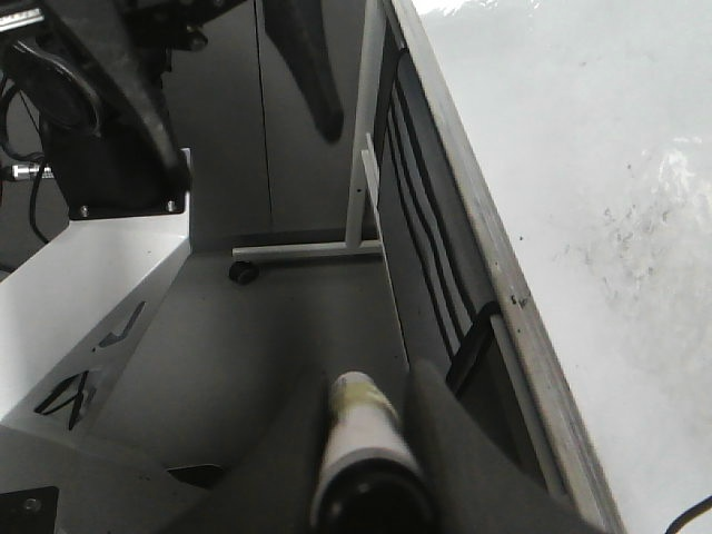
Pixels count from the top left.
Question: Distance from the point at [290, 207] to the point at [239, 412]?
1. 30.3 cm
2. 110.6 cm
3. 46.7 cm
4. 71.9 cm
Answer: 3

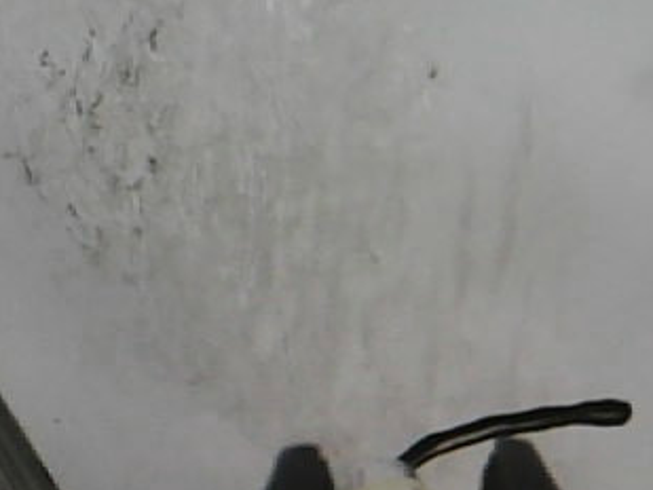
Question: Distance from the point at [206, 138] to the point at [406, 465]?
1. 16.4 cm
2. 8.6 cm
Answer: 2

